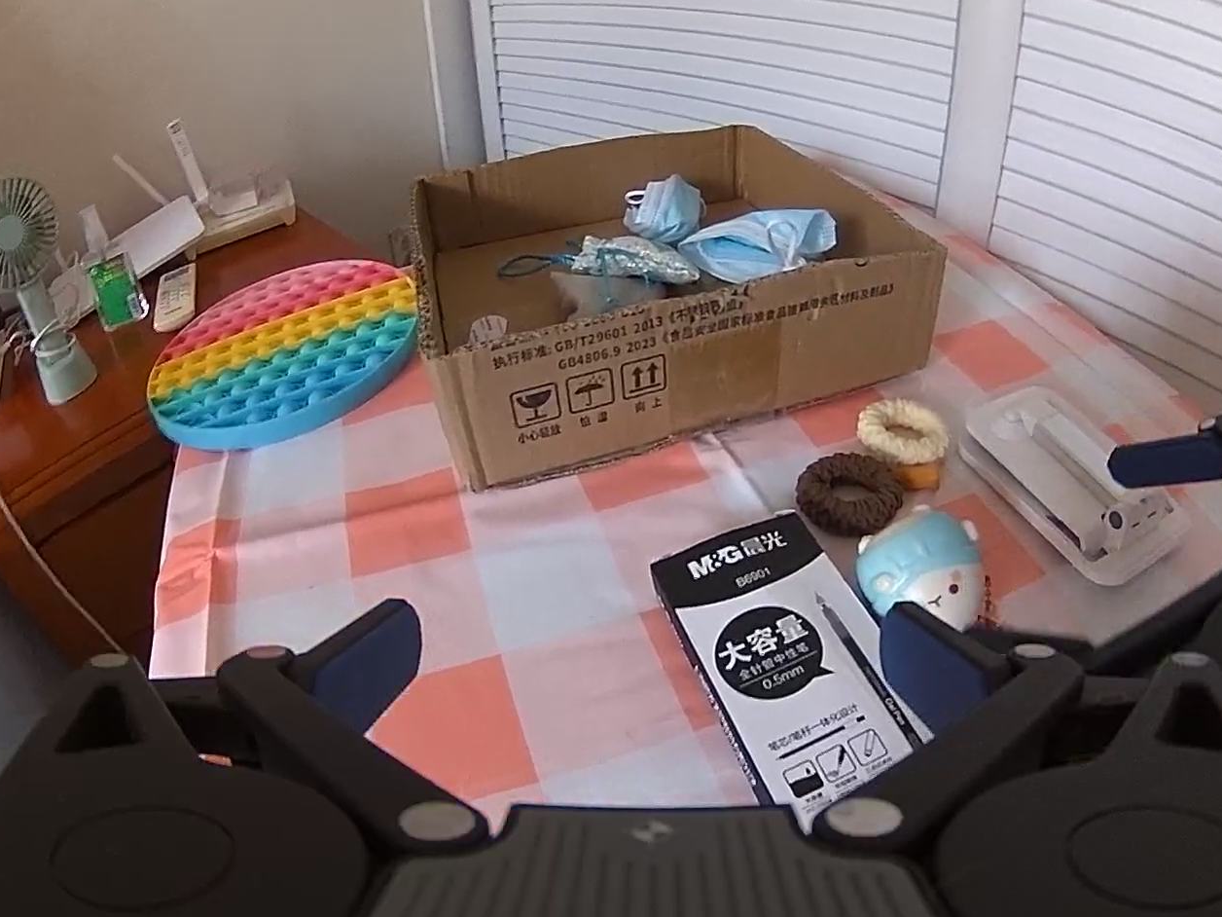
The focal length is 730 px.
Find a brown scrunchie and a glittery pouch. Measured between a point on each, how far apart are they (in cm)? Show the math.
Brown scrunchie: pixel (849, 494), depth ≈ 31.7 cm
Glittery pouch: pixel (630, 265), depth ≈ 40.4 cm
Difference across the image ≈ 15.9 cm
Depth difference = 40.4 − 31.7 = 8.7 cm
Straight-line distance = √(difference across the image² + depth difference²) = √(15.9² + 8.7²) = 18.1 cm
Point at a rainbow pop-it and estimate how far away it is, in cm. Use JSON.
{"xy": [290, 357], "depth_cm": 40.4}
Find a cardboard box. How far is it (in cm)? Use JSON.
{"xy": [679, 367], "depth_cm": 32.1}
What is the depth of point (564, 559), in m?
0.30
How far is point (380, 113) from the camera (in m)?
0.93
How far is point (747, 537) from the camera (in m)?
0.27
